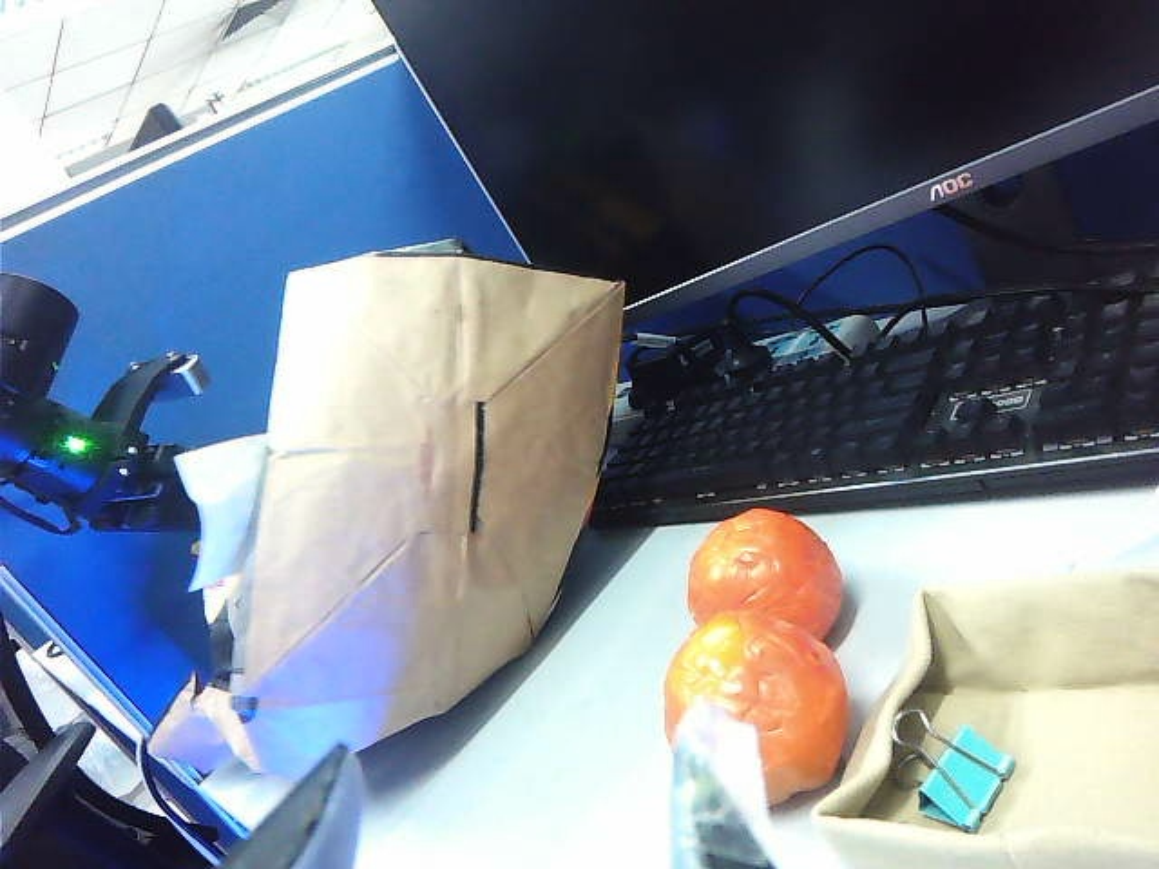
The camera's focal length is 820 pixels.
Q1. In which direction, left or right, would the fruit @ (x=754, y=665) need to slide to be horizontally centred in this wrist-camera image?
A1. left

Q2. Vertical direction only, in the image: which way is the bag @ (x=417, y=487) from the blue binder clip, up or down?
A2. up

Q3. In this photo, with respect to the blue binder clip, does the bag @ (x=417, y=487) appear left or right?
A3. left

